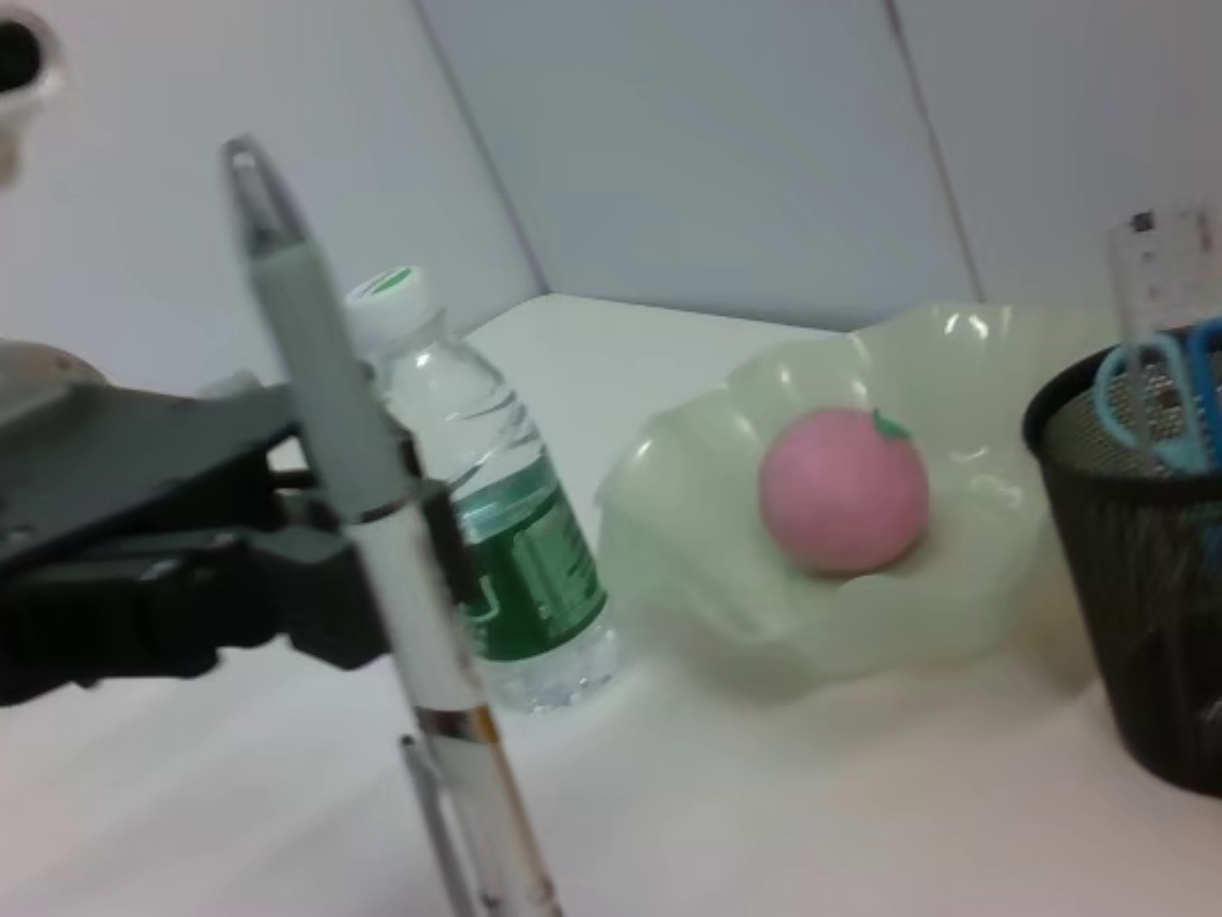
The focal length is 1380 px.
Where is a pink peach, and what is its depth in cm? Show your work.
Location: (840, 494)
Edge pixels: (760, 492), (927, 492)
Apparent size = 927 - 760 = 167 px
Actual size ~ 6.1 cm
Depth = focal length * actual size / apparent size = 1380 * 6.1 / 167 = 50.4 cm
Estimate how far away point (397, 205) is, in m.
0.98
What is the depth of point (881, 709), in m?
0.47
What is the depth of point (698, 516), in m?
0.57
